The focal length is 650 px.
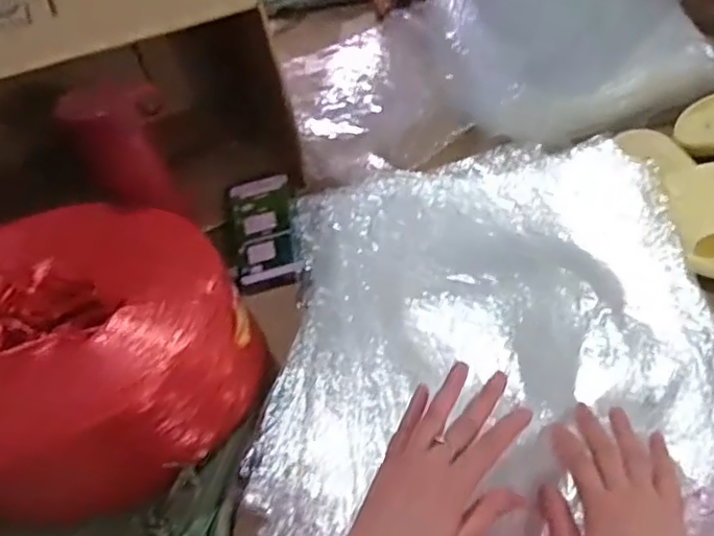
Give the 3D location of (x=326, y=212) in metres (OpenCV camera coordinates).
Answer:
(-0.029, -0.061, 0.727)

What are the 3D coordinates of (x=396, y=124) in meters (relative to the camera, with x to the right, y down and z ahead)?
(0.059, -0.199, 0.903)

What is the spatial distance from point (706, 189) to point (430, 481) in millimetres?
436

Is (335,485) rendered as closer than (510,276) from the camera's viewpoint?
Yes

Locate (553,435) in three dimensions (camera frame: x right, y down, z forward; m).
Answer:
(0.162, 0.137, 0.511)

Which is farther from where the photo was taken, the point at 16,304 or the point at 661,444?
the point at 16,304

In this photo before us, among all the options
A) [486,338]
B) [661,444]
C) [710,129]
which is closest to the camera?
[661,444]

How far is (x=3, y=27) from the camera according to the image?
2.321 feet

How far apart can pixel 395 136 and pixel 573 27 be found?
1.102 ft

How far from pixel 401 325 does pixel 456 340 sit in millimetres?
55

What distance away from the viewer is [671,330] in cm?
54.2

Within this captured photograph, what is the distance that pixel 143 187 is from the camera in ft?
2.302

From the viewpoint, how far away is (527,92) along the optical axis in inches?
32.40

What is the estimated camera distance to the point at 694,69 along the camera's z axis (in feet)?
2.586

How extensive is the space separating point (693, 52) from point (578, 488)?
595mm

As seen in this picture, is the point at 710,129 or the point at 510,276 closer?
the point at 510,276

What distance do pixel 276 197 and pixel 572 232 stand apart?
1.188ft

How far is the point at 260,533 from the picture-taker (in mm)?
536

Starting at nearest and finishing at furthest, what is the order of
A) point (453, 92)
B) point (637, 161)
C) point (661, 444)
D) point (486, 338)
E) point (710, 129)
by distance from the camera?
1. point (661, 444)
2. point (486, 338)
3. point (637, 161)
4. point (710, 129)
5. point (453, 92)

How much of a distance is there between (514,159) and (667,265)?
0.758 feet

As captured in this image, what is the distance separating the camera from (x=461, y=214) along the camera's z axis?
27.02 inches

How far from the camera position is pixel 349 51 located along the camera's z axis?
1087 millimetres

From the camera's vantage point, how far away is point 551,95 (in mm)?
817
